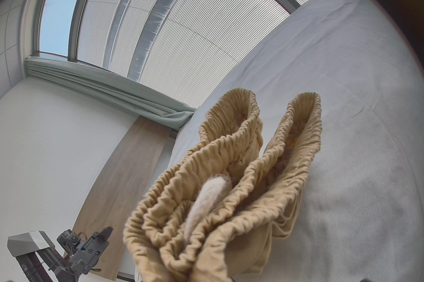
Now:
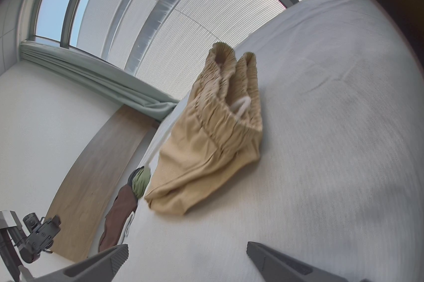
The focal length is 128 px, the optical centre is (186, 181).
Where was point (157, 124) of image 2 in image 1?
[175, 134]
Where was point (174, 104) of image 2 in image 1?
[191, 113]
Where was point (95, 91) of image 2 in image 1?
[109, 105]
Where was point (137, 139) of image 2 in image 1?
[157, 149]
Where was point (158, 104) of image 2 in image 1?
[175, 114]
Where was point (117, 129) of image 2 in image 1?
[137, 140]
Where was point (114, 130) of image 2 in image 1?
[134, 142]
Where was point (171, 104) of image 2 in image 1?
[188, 113]
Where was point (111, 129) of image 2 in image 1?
[131, 141]
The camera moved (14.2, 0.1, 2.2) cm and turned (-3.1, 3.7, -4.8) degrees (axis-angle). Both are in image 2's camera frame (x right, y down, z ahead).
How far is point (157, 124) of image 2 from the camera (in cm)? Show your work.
Same point in image 1: (175, 134)
Lens distortion: small
Without the rotation = (175, 134) rotated by (3.1, -3.7, 4.8) degrees = (171, 124)
Parallax in x = 171 − 157 = 14 px
Pixels from centre = 171 − 186 = -15 px
Depth = (focal length × move right − pixels from centre × move ahead) ÷ parallax = (128 × 14.2 − (-15) × 2.2) ÷ 14 = (1817.6 − (-33)) ÷ 14 = 1850.6 ÷ 14 = 132.2 cm
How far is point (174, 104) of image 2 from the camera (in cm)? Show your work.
Same point in image 1: (191, 113)
Lens distortion: too large to triangulate
Depth by eye ≈ 107.9 cm
